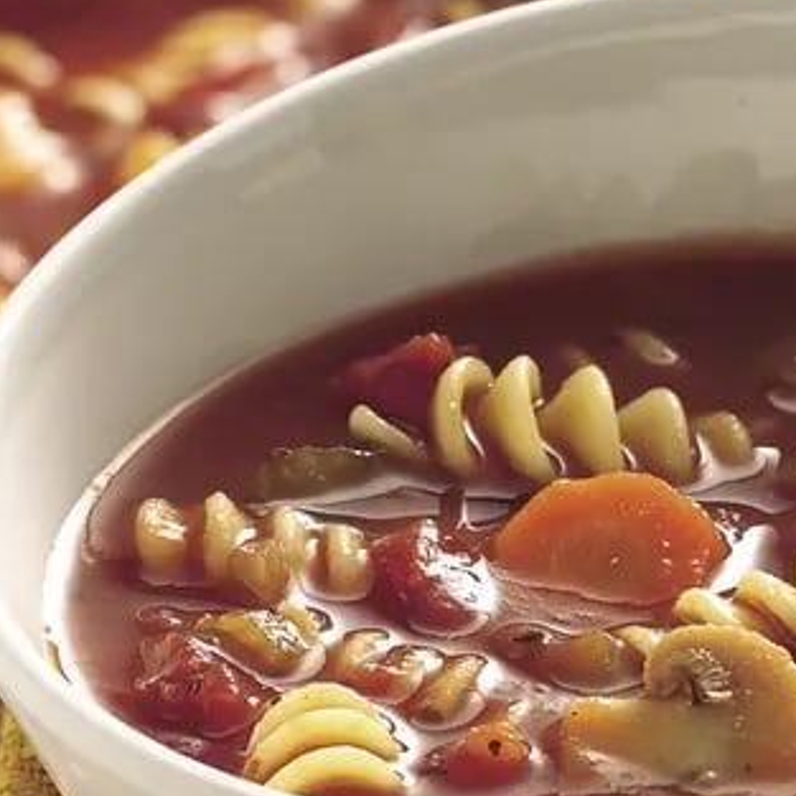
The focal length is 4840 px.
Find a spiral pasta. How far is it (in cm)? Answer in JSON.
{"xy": [548, 428], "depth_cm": 50.6}
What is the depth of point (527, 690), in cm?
46.4
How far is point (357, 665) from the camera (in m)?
0.474
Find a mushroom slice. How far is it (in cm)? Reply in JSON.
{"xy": [703, 715], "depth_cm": 44.4}
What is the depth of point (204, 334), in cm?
51.3
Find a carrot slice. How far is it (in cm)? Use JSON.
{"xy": [611, 540], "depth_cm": 47.3}
